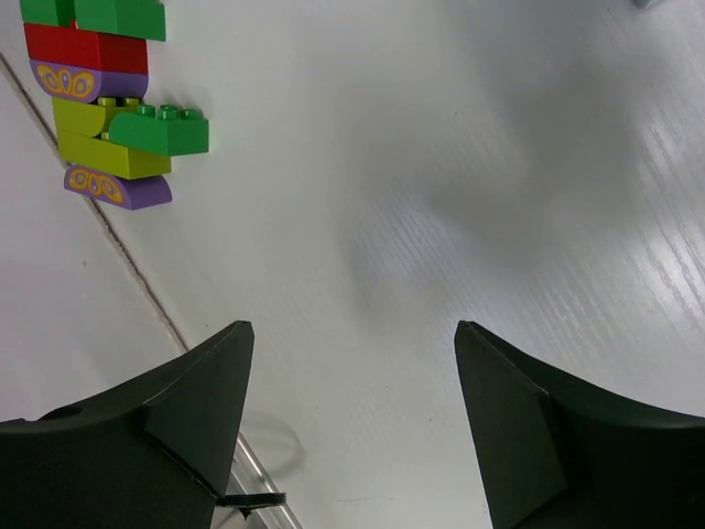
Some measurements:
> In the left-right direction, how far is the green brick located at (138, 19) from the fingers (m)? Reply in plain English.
My estimate is 0.115 m left.
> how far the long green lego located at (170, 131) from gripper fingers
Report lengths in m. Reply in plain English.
0.161 m.
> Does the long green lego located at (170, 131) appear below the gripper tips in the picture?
No.
